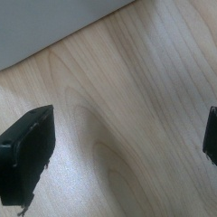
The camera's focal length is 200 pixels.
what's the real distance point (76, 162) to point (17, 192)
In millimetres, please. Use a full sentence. Going straight from point (76, 162) to point (17, 192) covers 73 millimeters.
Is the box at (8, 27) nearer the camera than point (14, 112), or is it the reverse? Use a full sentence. When the box at (8, 27) and point (14, 112) are compared by distance to the camera, the closer is the box at (8, 27).
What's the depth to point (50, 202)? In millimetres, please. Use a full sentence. From the lens, point (50, 202) is about 136 millimeters away.
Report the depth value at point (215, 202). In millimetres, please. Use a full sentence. The z-distance from the camera to point (215, 202) is 132 millimeters.
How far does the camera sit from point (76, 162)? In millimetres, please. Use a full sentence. The distance between the lens and point (76, 162) is 139 millimeters.
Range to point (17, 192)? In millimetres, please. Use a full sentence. The depth of point (17, 192) is 67 millimeters.
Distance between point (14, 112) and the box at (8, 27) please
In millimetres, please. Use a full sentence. The straight-line distance between point (14, 112) and the box at (8, 27) is 62 millimeters.
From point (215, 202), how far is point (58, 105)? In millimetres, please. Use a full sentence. The actual distance between point (215, 202) and point (58, 105) is close to 129 millimeters.
